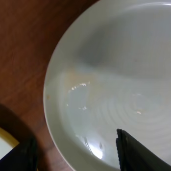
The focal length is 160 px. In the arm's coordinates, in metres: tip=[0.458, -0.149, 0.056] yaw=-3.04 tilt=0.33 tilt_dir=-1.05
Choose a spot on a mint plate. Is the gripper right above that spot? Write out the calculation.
Mint plate: pixel (152, 73)
Going straight down, the gripper lands at: (82, 114)
Offset right in the image ≈ 0.063 m
Offset up in the image ≈ 0.041 m
Image right, in the arm's axes = (cos(yaw), sin(yaw)) = (cos(-3.04), sin(-3.04)) = (-0.995, -0.101)
Image up, in the arm's axes = (-sin(yaw), cos(yaw)) = (0.101, -0.995)
Move = offset right · image right + offset up · image up = 0.063 · (-0.995, -0.101) + 0.041 · (0.101, -0.995) = (-0.059, -0.047) m
Target = tip + move = (0.458, -0.149) + (-0.059, -0.047) = (0.399, -0.196) m
Distance to move = √((-0.059)² + (-0.047)²) = 0.075 m
Lined up (within 0.02 m)? 0.075 ≥ 0.02, so no
